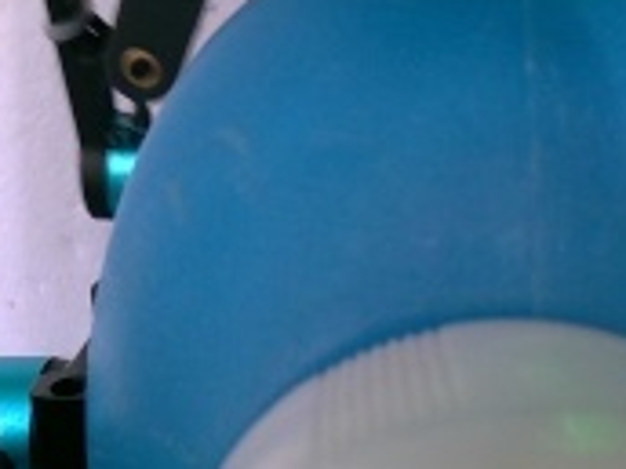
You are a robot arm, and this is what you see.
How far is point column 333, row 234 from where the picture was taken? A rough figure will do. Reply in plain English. Estimated at 8 cm.
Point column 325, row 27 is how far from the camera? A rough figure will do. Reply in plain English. Close to 8 cm.
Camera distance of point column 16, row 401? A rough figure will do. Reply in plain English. Around 10 cm.
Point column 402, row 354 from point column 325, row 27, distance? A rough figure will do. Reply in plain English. They're about 4 cm apart.
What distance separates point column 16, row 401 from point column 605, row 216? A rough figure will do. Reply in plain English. Just about 7 cm.
